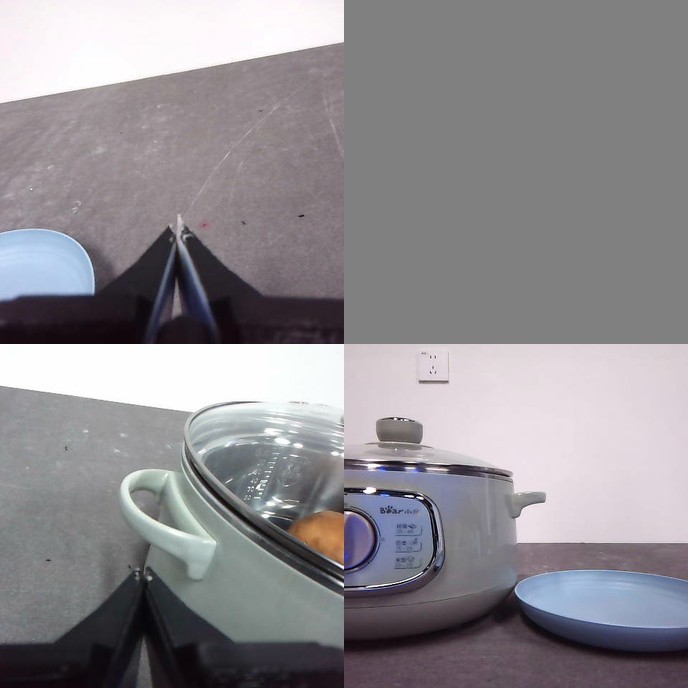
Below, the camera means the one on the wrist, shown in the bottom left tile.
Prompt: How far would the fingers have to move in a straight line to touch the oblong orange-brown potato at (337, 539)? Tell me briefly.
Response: The fingertips are 184 millimetres from the oblong orange-brown potato at (337, 539).

